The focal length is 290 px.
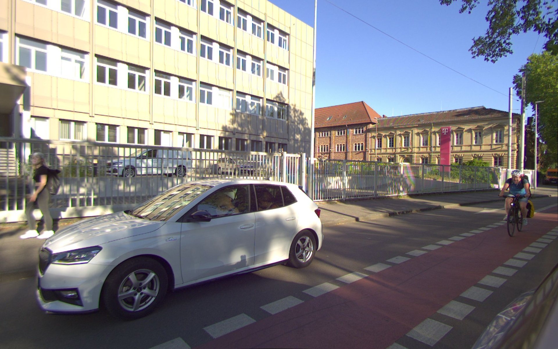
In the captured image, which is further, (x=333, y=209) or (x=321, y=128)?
(x=321, y=128)

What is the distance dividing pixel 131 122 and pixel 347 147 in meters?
49.4

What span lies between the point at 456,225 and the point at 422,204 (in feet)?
16.9

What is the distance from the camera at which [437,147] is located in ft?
171

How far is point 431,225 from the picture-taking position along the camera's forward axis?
846cm

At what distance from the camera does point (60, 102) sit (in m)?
21.3

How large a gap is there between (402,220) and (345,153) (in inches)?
2260

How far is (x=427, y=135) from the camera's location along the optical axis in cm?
5889

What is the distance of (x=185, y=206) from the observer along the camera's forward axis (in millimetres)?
3477

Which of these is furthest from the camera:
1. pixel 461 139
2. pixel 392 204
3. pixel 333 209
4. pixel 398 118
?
pixel 398 118

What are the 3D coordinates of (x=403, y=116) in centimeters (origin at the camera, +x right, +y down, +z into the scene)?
(2674, -1093, 6007)

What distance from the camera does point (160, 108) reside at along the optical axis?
26885 millimetres

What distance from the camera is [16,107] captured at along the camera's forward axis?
18.3 metres

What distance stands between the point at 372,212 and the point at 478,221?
323cm

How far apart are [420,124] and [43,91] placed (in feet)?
181

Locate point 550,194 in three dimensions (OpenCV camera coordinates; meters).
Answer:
(21.51, 1.72, 22.60)

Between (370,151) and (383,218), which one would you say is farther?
(370,151)

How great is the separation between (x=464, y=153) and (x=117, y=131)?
5180 cm

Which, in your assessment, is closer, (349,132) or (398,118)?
(398,118)

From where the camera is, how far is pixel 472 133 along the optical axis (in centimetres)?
4841

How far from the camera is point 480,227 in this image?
806 cm

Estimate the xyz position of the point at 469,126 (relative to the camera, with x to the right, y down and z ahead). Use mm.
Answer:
(32762, -7274, 48689)

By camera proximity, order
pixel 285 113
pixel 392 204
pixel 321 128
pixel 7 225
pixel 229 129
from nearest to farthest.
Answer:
pixel 7 225 < pixel 392 204 < pixel 229 129 < pixel 285 113 < pixel 321 128
